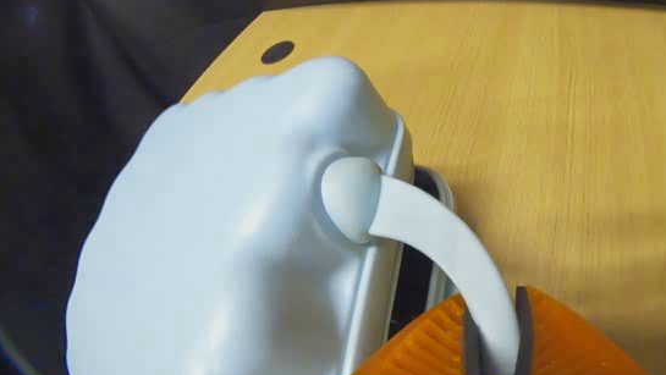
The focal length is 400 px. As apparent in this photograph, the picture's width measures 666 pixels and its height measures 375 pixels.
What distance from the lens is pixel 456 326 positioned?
11.3 centimetres

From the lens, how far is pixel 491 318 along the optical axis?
108mm

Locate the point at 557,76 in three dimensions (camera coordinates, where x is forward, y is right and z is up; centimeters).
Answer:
(32.7, 22.0, 12.7)

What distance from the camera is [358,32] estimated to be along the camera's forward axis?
0.502 meters

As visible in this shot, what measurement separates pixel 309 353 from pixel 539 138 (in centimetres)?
27.8

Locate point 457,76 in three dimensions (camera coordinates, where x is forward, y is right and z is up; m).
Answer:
(0.382, 0.128, 0.134)

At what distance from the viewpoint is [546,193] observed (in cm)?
27.2

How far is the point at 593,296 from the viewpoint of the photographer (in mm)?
216

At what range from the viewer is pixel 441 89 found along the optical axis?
38.0 centimetres

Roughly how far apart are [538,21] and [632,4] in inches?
5.62

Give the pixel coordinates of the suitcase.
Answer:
[226, 296]

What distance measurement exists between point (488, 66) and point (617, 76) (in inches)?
5.56

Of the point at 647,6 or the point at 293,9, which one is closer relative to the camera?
the point at 647,6

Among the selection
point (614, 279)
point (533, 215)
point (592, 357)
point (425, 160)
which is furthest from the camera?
point (425, 160)

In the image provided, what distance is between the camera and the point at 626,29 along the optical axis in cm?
32.1

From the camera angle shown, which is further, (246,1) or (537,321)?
(246,1)

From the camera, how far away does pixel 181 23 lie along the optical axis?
72.0cm

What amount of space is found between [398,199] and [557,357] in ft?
0.254
